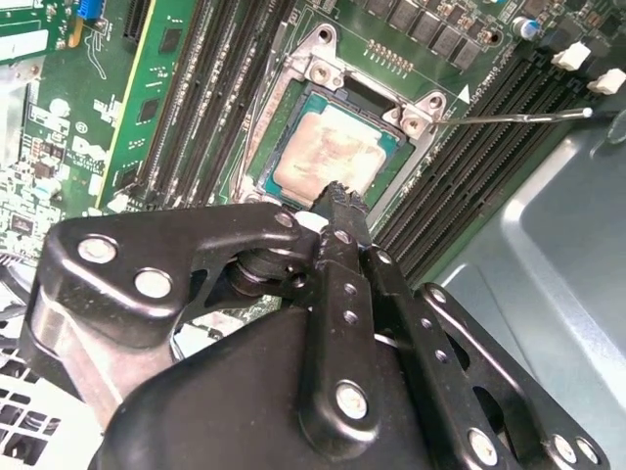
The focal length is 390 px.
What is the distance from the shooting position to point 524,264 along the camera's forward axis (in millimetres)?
173

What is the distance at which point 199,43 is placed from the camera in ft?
0.52

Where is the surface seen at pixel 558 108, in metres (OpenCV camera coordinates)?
(0.109, -0.055, 0.168)

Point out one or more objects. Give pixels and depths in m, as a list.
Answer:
- cpu (328, 147): 0.176 m

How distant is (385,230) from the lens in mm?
205

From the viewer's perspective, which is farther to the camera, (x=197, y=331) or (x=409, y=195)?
(x=197, y=331)

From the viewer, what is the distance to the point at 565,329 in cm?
14.3

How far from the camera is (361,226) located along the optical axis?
14.3 cm

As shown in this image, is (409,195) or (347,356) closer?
(347,356)

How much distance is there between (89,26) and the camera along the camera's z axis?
0.517ft

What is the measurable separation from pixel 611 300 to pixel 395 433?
0.11 m

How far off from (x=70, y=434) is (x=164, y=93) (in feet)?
0.68

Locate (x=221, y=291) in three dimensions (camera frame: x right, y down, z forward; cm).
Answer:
(-2.4, 1.6, 10.4)

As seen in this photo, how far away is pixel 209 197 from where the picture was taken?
0.20 metres

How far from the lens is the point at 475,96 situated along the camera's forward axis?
16.9 centimetres

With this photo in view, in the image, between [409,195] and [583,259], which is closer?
[583,259]

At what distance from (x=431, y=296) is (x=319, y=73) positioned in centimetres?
10.1

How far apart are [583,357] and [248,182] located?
0.507 feet
